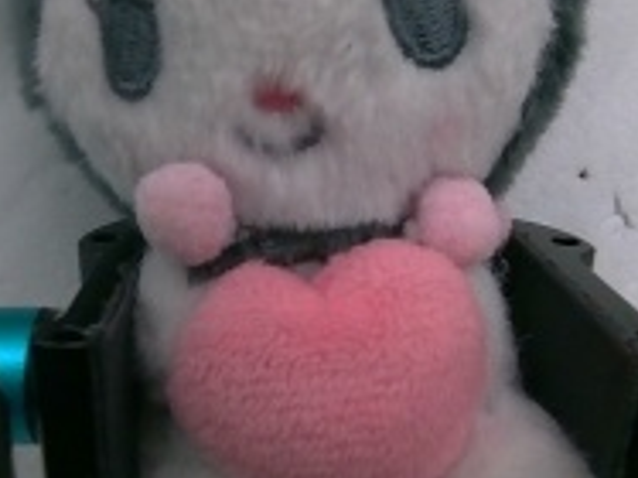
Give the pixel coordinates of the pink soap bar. Pink soap bar not found
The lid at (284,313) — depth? Not in this picture
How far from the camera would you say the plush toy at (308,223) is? 6.4 centimeters
